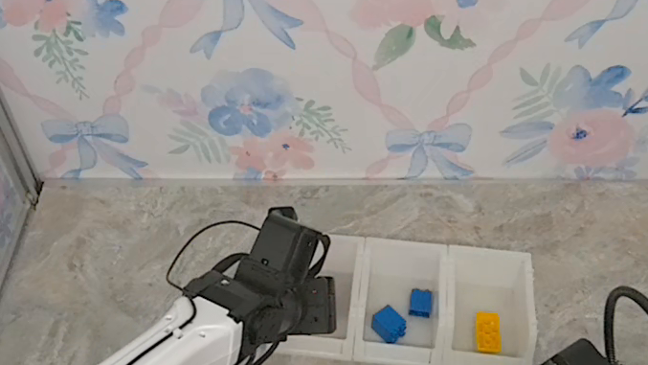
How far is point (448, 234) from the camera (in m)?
1.170
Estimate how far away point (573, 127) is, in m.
1.191
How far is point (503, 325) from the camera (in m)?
1.047
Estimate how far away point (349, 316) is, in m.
0.975
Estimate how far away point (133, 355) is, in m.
0.543
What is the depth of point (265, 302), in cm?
65.2
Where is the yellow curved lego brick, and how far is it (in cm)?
(489, 329), 102.7 cm
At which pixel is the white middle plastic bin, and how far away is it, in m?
(403, 285), 1.088 m
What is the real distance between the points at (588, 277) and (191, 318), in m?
0.729
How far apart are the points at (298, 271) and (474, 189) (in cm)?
60.3
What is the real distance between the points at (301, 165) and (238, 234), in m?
0.174
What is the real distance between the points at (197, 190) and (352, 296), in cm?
38.6
